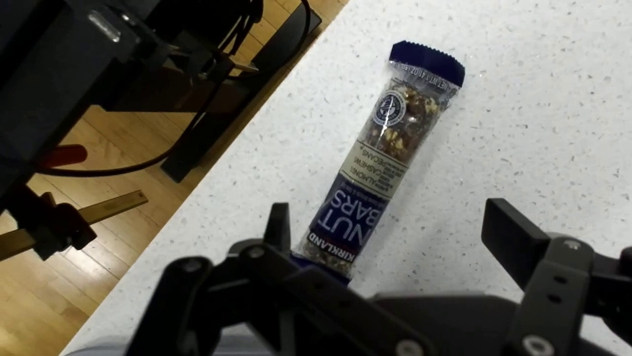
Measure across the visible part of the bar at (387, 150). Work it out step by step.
Real span: about 14.0 cm
Edges: (332, 268), (435, 49)
Apparent span = sqrt((435 - 332)^2 + (268 - 49)^2) = 242 px
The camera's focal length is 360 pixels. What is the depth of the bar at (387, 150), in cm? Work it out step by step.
Distance = focal length * real span / apparent span = 360 * 14.0 / 242 = 20.8 cm
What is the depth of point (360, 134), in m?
0.219
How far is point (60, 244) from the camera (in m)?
0.305
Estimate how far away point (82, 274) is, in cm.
118.8
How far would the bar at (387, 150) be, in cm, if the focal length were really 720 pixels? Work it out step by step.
Distance = focal length * real span / apparent span = 720 * 14.0 / 242 = 41.7 cm
